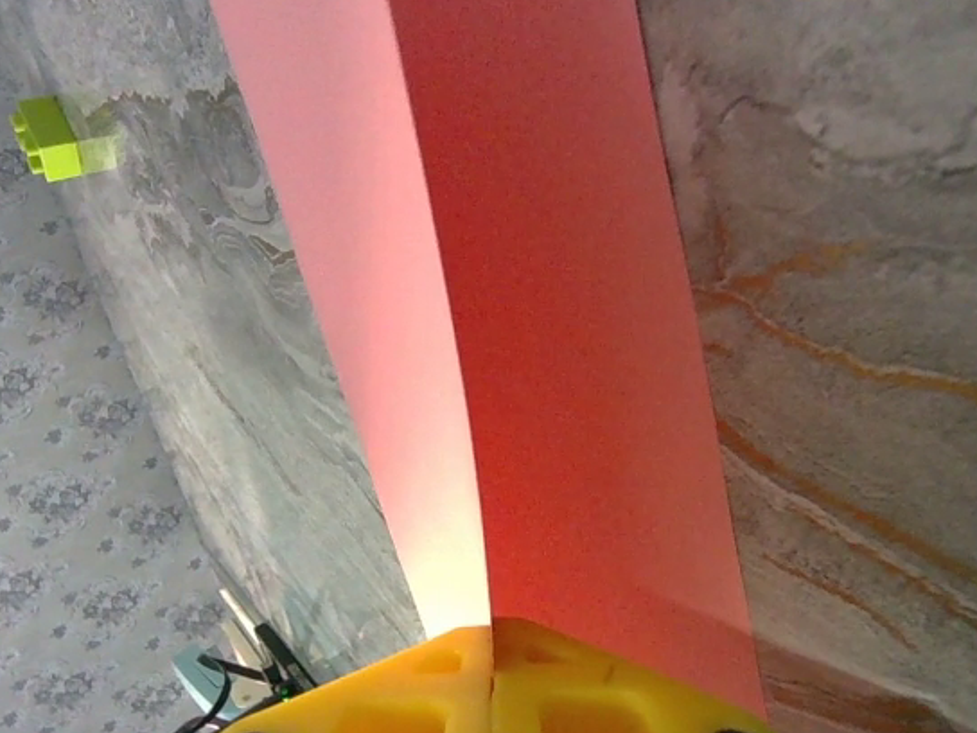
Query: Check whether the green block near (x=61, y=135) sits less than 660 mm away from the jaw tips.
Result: Yes
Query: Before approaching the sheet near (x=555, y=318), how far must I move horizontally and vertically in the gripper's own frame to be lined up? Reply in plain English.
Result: Move the gripper 7 mm to the right and 44 mm up.
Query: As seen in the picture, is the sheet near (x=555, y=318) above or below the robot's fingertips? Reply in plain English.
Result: The sheet near (x=555, y=318) appears above the robot's fingertips in the picture.
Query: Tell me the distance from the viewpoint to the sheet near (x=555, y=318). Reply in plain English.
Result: About 82 mm.
